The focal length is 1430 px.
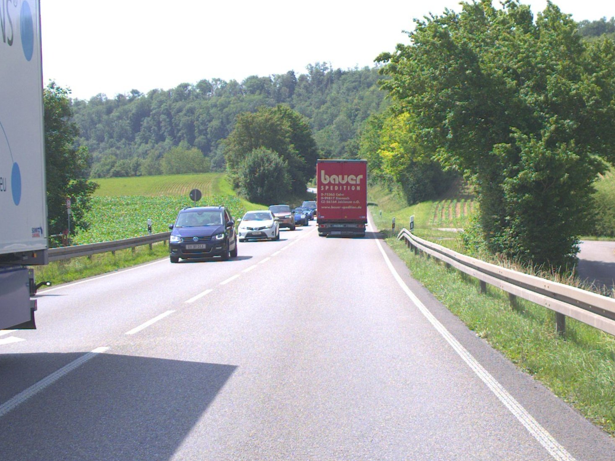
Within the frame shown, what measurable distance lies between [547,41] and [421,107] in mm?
4757

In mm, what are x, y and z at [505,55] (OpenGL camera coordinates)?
(6387, 5601, -46163)

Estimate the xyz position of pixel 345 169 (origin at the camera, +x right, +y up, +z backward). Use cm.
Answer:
(189, 304, -7181)

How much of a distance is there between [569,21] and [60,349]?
33342 millimetres

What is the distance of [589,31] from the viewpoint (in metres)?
46.3

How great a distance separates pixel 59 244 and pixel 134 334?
219 cm

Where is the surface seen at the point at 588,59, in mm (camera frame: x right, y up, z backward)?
(9087, 5494, -46245)

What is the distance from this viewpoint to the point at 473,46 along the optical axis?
45.3 metres

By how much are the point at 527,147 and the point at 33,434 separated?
122ft

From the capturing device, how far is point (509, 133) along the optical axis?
44941mm

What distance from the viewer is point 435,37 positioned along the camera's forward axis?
47002mm

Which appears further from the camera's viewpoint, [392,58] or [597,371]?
[392,58]

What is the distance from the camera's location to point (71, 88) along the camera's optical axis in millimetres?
16250

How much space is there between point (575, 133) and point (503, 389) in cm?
3459

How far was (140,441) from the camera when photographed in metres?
9.38

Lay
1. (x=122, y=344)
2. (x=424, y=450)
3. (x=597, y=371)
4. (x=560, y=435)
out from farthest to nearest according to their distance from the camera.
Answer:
(x=122, y=344) → (x=597, y=371) → (x=560, y=435) → (x=424, y=450)

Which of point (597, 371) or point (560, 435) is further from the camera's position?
point (597, 371)

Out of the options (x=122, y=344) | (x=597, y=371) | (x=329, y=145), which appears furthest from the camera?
(x=329, y=145)

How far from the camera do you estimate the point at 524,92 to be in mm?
44960

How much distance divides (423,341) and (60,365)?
456cm

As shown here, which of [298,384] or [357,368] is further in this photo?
[357,368]

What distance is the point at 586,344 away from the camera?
14905 millimetres

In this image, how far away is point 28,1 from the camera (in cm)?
1431
